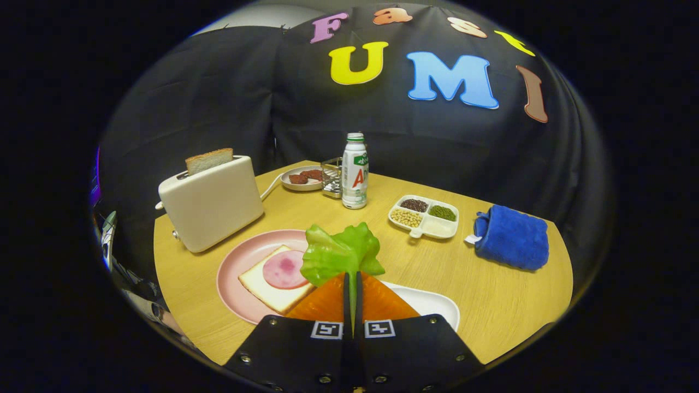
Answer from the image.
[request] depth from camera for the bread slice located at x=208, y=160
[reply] 24.9 centimetres
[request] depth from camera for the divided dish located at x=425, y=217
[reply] 37.8 centimetres
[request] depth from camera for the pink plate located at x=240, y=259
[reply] 24.7 centimetres
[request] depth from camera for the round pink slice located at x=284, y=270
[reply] 22.3 centimetres
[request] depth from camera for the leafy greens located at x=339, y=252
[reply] 16.5 centimetres
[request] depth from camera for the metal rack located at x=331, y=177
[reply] 49.1 centimetres
